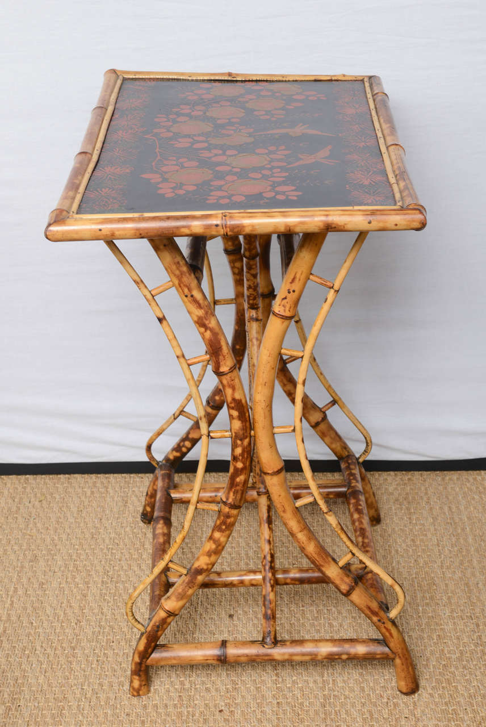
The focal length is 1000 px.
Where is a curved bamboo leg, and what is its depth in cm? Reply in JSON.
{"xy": [279, 477], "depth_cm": 140.2}
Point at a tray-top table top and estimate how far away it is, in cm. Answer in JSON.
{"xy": [238, 158], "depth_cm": 127.0}
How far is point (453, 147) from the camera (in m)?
1.60
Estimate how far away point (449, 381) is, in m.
1.85
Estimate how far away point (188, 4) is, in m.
1.51
